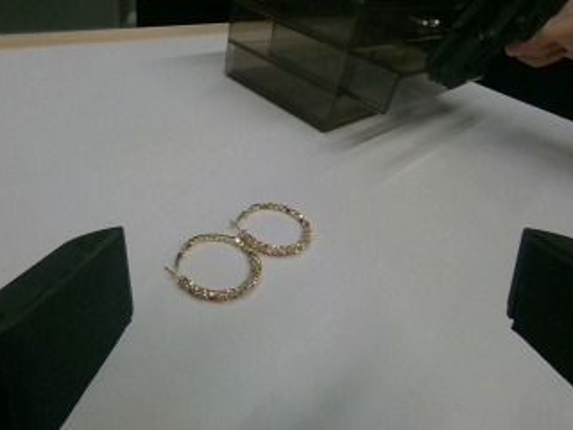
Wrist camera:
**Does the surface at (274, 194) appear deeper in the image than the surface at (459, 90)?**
No

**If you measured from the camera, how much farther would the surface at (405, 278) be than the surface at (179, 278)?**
Approx. 34 millimetres

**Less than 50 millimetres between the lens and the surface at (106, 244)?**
No

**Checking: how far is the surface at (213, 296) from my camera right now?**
Approx. 184 millimetres

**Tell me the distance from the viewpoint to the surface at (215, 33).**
Approx. 480 millimetres

